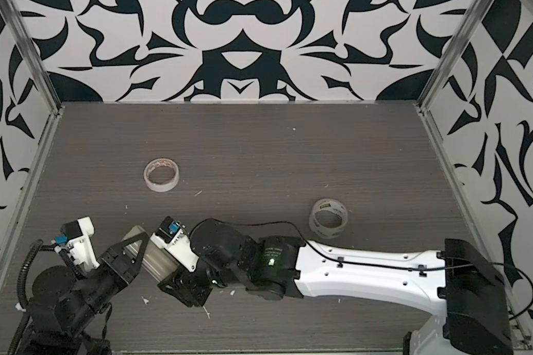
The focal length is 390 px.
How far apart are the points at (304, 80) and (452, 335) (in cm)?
86.7
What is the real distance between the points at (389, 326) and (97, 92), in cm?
102.0
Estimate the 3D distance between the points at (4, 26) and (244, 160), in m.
0.72
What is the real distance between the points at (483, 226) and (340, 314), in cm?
48.5
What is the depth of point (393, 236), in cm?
95.1
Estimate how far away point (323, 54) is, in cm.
112.8
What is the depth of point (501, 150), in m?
0.94
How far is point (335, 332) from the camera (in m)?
0.82
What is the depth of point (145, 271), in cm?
70.1
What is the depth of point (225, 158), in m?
1.09
